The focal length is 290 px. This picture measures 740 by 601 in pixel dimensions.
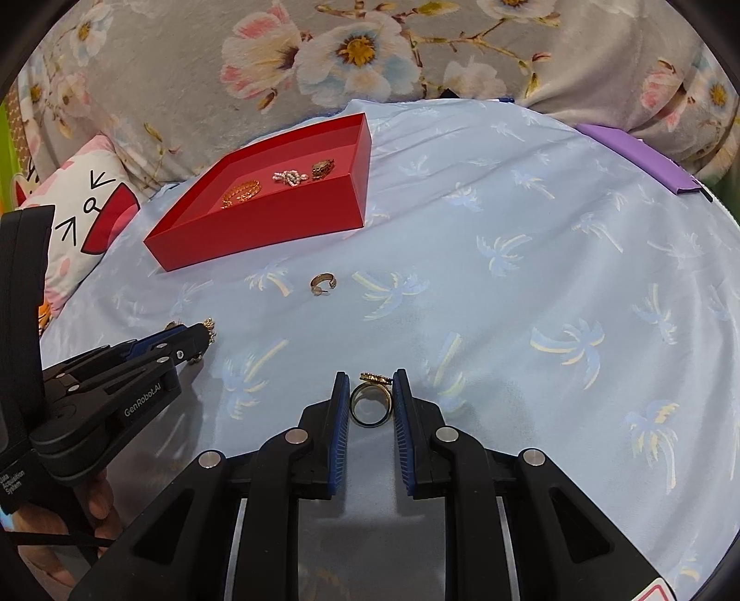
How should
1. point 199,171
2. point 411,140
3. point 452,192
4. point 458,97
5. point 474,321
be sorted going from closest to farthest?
1. point 474,321
2. point 452,192
3. point 411,140
4. point 458,97
5. point 199,171

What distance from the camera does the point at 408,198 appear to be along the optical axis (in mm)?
248

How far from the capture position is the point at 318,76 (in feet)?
1.29

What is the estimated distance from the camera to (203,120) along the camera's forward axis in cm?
42.9

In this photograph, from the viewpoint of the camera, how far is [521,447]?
3.93 inches

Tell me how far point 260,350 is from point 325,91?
1.688 ft

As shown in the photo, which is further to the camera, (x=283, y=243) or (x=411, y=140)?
(x=411, y=140)

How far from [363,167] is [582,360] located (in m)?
0.25

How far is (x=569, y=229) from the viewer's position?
7.08 inches

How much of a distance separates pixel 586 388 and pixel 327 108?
1.948 ft

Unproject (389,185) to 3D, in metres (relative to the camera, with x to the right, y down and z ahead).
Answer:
(0.018, -0.129, 0.275)

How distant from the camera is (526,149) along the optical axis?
0.973 feet

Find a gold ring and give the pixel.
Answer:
(370, 401)

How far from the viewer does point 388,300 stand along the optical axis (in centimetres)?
17.2

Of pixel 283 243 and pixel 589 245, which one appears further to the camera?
pixel 283 243

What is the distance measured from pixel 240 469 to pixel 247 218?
0.690 ft

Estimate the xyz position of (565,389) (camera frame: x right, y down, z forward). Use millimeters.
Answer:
(92, 37, 110)

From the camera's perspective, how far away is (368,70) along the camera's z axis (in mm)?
388
